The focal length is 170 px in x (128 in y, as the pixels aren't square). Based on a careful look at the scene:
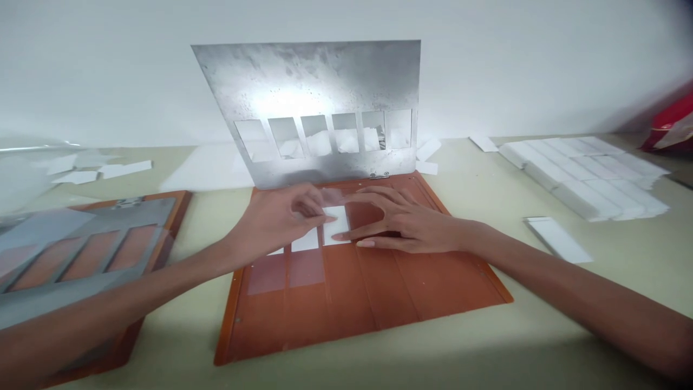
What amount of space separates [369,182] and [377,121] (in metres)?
0.157

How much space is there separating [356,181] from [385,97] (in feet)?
0.581

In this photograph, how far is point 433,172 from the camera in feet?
1.141

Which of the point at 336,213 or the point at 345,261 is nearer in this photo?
the point at 345,261

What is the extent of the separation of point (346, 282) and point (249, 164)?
0.264 m

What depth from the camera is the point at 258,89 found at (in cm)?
22.4

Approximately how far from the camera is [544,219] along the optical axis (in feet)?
0.881

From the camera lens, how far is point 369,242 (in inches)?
8.26

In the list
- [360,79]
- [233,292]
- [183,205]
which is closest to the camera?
[233,292]

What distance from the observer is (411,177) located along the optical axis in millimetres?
322

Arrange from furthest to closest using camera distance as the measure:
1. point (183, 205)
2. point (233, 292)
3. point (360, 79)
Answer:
point (183, 205), point (360, 79), point (233, 292)

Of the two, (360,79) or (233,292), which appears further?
(360,79)

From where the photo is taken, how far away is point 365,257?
221mm

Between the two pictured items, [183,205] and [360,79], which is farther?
[183,205]

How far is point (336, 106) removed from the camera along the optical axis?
25.0cm

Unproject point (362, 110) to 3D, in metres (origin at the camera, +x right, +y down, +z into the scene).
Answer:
(0.014, -0.166, 0.257)

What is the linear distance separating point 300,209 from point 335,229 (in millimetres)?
64

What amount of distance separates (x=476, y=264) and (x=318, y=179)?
0.279 m

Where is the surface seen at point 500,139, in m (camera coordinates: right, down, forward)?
(0.382, -0.184, 0.439)

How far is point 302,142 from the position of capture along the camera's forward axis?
268mm

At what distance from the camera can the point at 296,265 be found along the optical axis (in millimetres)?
214

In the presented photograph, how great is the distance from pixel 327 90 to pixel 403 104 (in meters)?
0.117

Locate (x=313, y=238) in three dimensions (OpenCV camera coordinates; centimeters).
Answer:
(-5.5, 8.5, 23.7)
